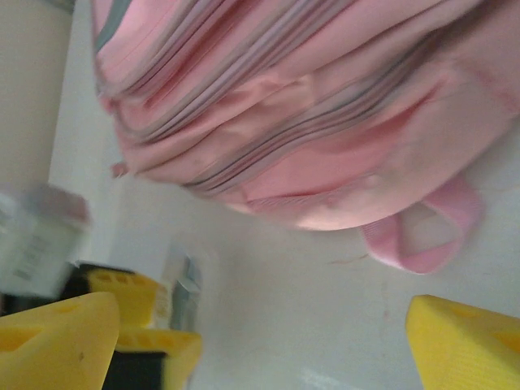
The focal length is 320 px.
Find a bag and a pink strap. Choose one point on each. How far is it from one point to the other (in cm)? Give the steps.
Bag: at (307, 114), depth ≈ 16.0 cm
Pink strap: at (456, 201), depth ≈ 16.2 cm
Difference in the image plane ≈ 8.8 cm
Depth difference = 16.2 - 16.0 = 0.2 cm
Straight-line distance = √(difference in the image plane² + depth difference²) = √(8.8² + 0.2²) = 8.8 cm
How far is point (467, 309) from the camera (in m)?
0.080
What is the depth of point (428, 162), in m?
0.135
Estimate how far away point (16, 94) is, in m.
0.647
